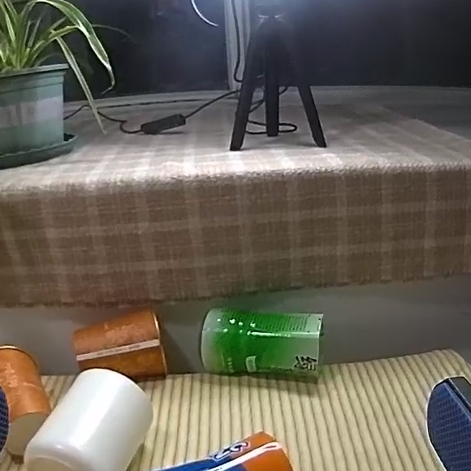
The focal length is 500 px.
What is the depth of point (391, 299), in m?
0.515
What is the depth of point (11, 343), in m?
0.527
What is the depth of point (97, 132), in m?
0.739
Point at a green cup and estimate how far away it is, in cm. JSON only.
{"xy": [264, 342], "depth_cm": 45.7}
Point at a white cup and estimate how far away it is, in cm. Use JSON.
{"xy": [89, 439], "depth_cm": 31.7}
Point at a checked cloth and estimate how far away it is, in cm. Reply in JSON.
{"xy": [147, 217], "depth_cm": 47.4}
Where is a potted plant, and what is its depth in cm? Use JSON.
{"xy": [23, 103], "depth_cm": 55.7}
